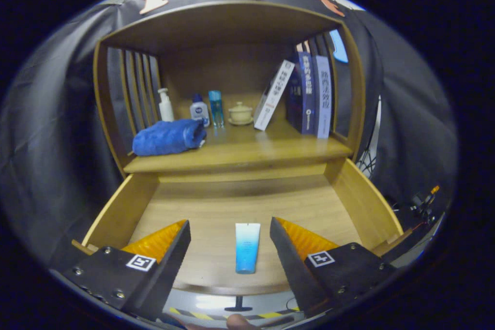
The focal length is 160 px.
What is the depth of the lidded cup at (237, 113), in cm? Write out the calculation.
Real span ≈ 7.8 cm
Edges: (228, 113), (252, 113)
Apparent span = 252 - 228 = 24 px
Depth = focal length × real span / apparent span = 160 × 7.8 / 24 = 52.0 cm
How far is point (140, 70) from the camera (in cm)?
34.6
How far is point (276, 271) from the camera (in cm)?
19.0
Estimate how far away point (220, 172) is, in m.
0.41
